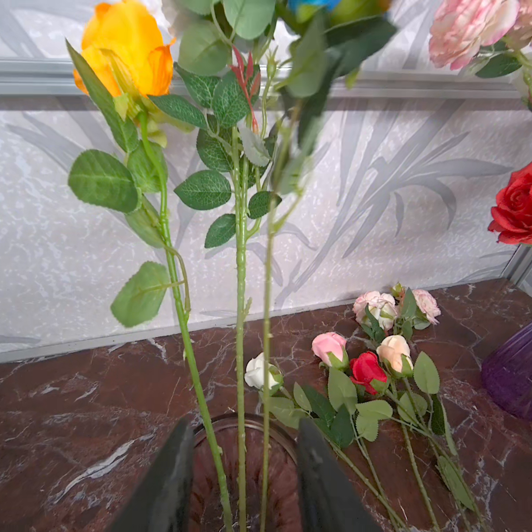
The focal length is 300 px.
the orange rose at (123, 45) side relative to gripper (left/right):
left
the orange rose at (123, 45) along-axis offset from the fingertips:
15.9 centimeters
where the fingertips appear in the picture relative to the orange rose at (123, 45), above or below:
below
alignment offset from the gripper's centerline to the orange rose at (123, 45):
left: 7.1 centimeters and up: 11.8 centimeters
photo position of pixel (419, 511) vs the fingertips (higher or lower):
lower
